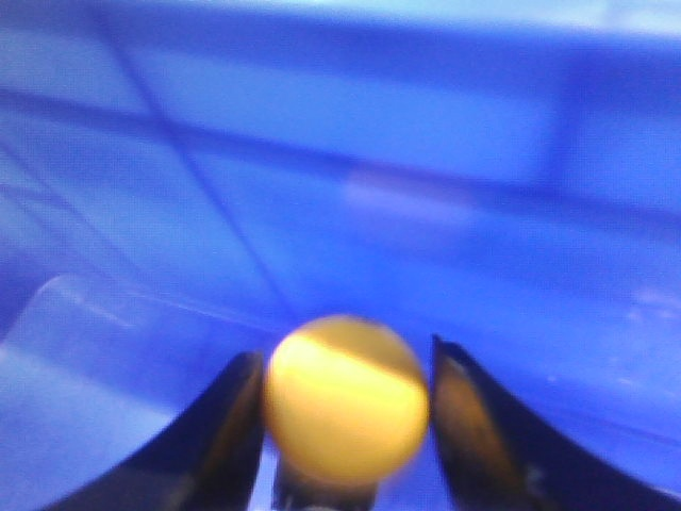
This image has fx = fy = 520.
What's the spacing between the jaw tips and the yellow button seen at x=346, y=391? 0.3 in
